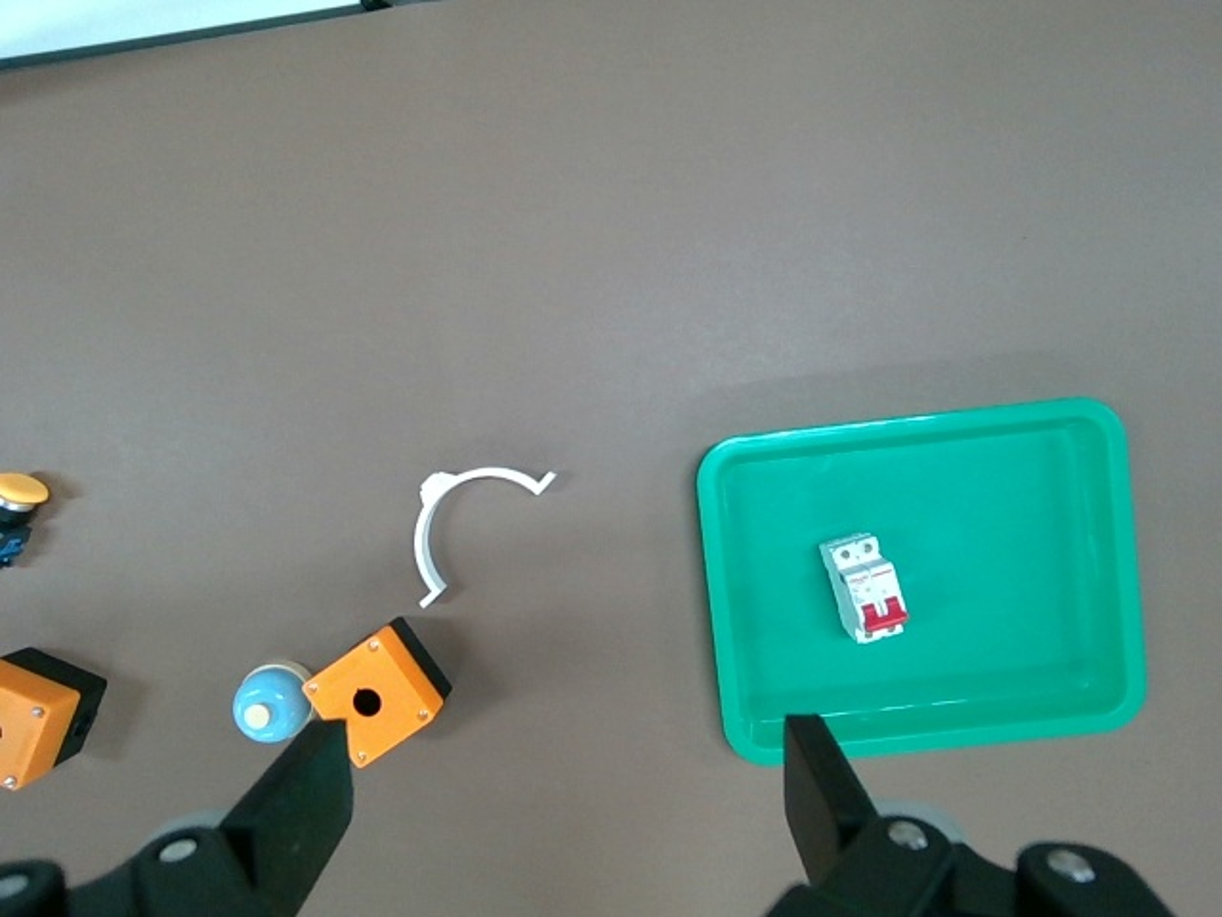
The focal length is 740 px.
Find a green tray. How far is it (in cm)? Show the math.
Position in the image: (999, 507)
Edges: (711, 605), (1135, 559)
Size in the image = √((1135 - 711)² + (605 - 559)²) = 426 px
True size ≈ 33.5 cm
Depth = focal length · true size / size in the image = 740 · 33.5 / 426 = 58.2 cm
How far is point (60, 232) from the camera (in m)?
0.608
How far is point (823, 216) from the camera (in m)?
0.588
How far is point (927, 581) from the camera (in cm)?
60.1
